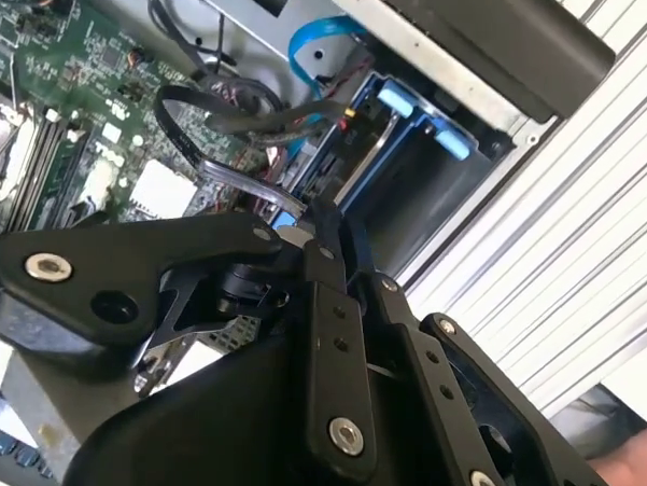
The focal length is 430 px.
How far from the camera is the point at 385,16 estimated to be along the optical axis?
16.4 centimetres

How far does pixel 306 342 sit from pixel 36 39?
0.37 metres

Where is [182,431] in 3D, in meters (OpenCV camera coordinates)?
(-0.021, 0.028, 0.062)

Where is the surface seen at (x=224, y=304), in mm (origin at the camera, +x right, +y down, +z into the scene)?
(-25, 15, 107)

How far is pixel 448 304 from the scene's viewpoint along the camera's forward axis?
1.319ft

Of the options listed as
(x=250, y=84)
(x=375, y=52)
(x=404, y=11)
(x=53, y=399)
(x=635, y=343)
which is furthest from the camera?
(x=635, y=343)

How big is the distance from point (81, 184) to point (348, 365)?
369 millimetres

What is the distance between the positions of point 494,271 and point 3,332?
0.38 meters

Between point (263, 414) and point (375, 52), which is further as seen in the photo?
point (375, 52)

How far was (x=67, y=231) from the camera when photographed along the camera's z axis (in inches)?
3.09

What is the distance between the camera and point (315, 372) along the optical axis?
2.92 inches

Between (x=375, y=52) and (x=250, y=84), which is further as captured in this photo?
(x=250, y=84)

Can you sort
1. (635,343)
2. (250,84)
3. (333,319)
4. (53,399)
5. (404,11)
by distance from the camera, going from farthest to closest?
(635,343), (250,84), (404,11), (333,319), (53,399)

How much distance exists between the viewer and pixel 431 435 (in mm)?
74

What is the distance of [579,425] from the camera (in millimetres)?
641

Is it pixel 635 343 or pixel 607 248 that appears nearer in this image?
pixel 607 248

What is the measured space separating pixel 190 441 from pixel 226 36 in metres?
0.32

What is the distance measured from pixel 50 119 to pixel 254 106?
162mm

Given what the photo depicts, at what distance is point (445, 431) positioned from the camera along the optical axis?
73mm

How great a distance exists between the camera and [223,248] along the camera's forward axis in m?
0.10

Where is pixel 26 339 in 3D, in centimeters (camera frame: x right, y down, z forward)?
(-4.7, 1.5, 6.5)

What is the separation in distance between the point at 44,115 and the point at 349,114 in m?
0.28

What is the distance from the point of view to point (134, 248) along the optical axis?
8.4 cm
